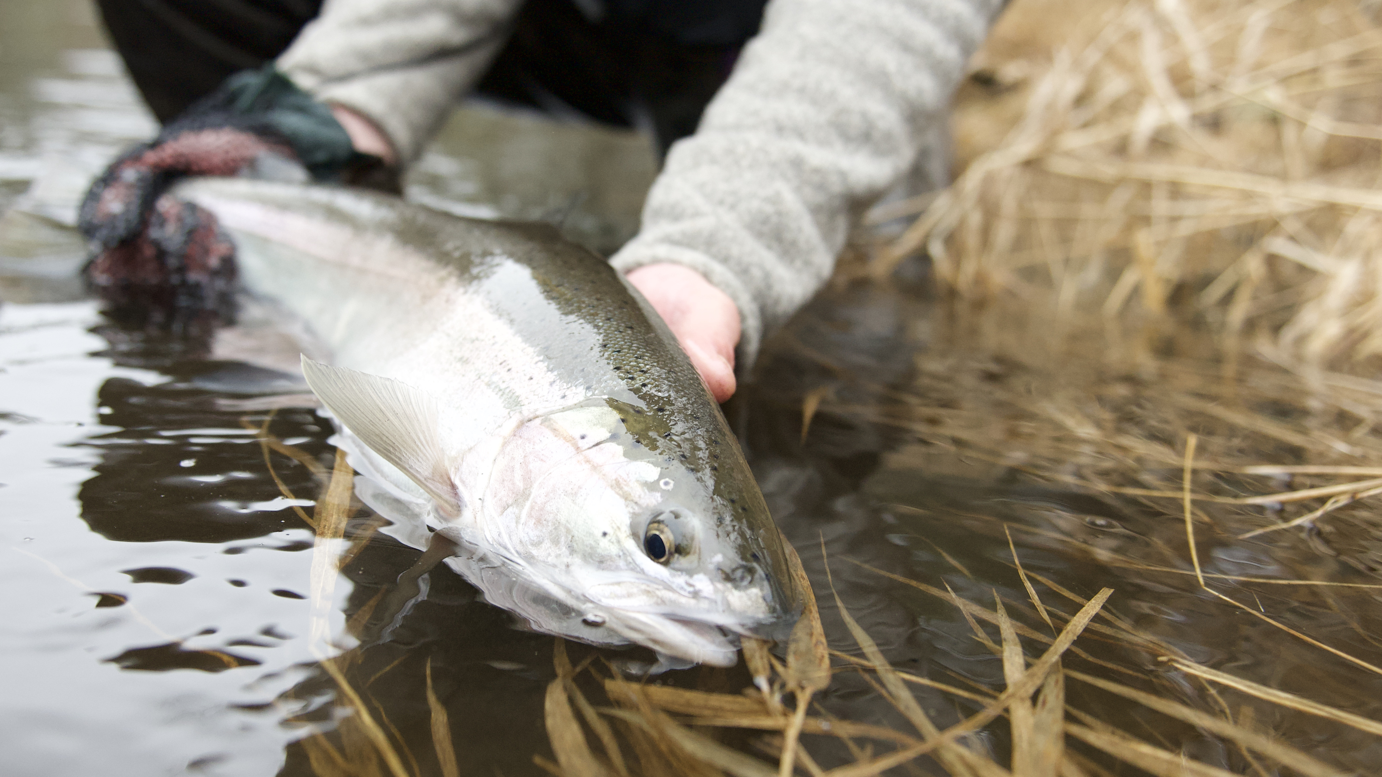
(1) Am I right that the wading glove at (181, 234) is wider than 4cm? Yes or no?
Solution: Yes
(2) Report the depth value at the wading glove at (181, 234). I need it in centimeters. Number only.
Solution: 63.3
